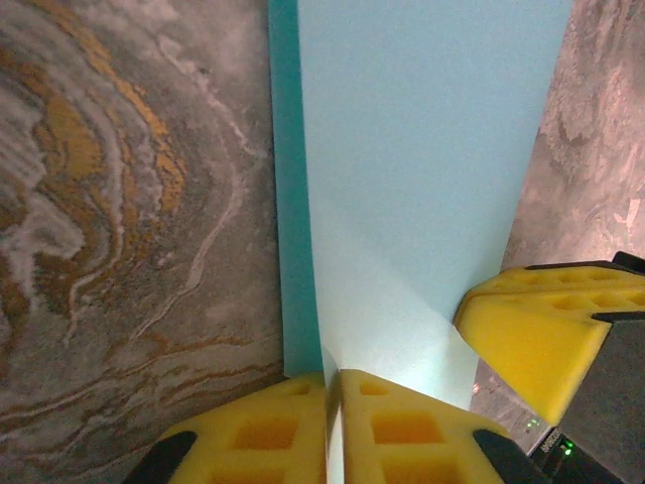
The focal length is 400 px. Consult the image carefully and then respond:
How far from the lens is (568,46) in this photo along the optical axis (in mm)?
124

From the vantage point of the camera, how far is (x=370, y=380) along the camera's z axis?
0.083 m

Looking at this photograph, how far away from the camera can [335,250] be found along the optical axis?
0.083 meters

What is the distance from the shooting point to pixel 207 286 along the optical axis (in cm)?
6.8

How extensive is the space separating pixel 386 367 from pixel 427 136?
65mm

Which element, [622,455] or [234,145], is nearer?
[234,145]

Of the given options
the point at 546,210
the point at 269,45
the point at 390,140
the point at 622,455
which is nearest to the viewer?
the point at 269,45

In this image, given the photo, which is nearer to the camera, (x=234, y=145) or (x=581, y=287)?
(x=234, y=145)

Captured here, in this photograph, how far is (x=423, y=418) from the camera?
0.229 ft

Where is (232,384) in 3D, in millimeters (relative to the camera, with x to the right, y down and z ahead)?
(-19, 29, 80)

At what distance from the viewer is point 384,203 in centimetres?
8.9

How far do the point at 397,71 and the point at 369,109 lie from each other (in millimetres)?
10

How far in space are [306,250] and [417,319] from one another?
0.054 m

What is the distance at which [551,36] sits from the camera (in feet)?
0.375

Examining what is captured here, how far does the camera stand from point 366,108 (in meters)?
0.076

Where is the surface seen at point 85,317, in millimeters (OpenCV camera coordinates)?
(-35, 11, 56)

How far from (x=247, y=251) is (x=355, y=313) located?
0.116 feet

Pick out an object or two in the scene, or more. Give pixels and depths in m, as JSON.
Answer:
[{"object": "narrow darker strip", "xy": [287, 202], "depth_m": 0.072}]
